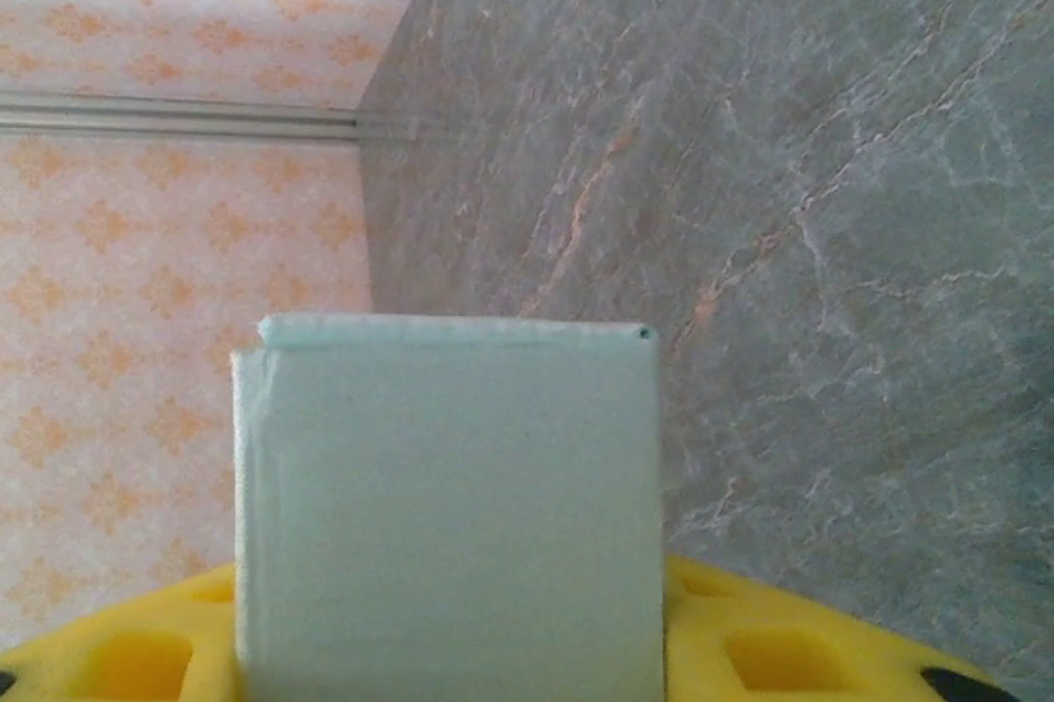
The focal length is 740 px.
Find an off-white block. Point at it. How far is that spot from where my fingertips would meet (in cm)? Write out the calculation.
Where the fingertips would meet: pixel (462, 586), depth ~ 9.3 cm
Off-white block: pixel (448, 546), depth ~ 7.3 cm
Forward = object depth - fingertip depth = 7.3 - 9.3 = -2.0 cm
Right of the fingertips ~ -0.1 cm
Down from the fingertips ~ -1.2 cm
Total distance = sqrt(forward**2 + right**2 + down**2) = sqrt((-2.0)**2 + (-0.1)**2 + (-1.2)**2) = 2.3 cm
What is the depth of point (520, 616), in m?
0.073
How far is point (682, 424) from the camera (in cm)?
32.8
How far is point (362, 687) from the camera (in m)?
0.071
